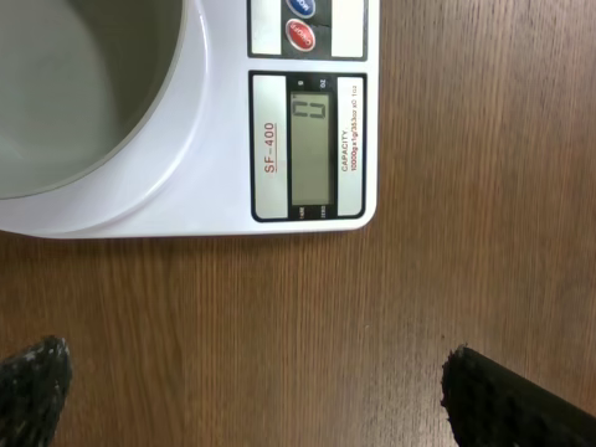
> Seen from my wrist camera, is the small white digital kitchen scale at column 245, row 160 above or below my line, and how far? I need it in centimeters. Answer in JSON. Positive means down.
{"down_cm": -1.7}
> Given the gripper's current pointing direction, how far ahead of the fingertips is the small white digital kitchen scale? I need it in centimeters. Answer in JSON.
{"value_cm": 10.8}
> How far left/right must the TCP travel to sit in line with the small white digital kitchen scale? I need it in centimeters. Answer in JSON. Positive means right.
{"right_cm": -0.8}
